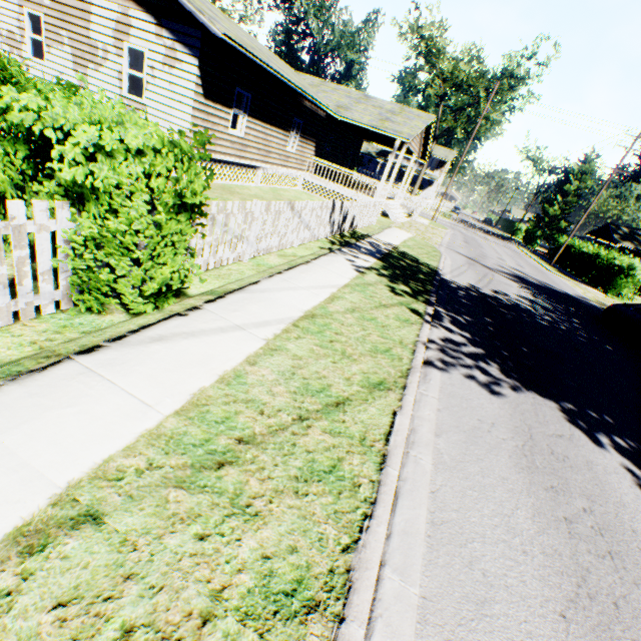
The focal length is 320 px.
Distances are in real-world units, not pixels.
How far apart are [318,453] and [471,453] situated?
2.09 m

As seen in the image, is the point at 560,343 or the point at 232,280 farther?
the point at 560,343

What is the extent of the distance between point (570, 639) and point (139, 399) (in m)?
3.97

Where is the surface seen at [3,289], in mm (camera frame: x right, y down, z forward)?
(-3012, -290, 3045)

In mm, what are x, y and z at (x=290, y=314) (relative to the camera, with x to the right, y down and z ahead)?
(-487, -91, 5285)

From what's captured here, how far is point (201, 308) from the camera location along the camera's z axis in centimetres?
457

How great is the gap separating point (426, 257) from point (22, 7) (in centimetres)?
1819

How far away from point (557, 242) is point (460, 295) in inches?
1534

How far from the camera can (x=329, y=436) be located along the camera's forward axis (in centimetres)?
327

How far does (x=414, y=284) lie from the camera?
9312 millimetres

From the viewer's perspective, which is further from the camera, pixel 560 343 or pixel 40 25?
pixel 40 25

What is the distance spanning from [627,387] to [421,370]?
6.47 m

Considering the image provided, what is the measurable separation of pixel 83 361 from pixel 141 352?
0.51m

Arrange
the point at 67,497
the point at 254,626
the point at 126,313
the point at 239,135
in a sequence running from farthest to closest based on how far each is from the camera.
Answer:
1. the point at 239,135
2. the point at 126,313
3. the point at 67,497
4. the point at 254,626

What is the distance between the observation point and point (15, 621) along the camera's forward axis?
158cm

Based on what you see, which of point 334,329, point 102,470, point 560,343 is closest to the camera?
point 102,470

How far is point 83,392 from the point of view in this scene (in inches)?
110

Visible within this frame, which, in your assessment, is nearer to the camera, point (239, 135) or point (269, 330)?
point (269, 330)

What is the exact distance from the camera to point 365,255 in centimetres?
1048

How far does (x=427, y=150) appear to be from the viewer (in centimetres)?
2472

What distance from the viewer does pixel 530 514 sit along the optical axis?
11.1ft

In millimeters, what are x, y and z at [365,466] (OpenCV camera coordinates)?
(429, 1404, 3088)

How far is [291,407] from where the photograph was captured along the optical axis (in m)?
3.46
